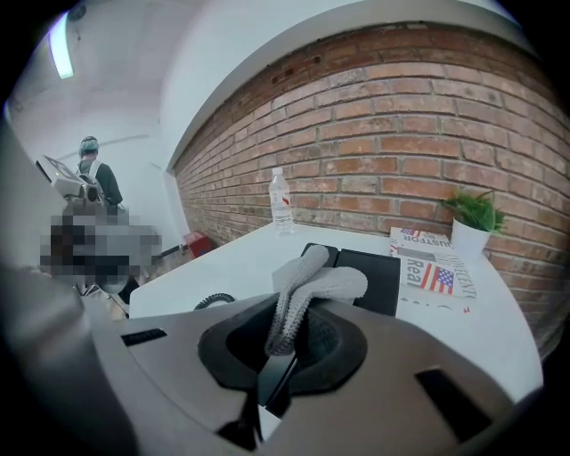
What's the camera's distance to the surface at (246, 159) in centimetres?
64.4cm.
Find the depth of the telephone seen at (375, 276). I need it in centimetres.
12.3cm.
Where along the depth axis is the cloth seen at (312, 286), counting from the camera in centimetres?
9.0cm.
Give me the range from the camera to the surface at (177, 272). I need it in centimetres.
31.1cm.
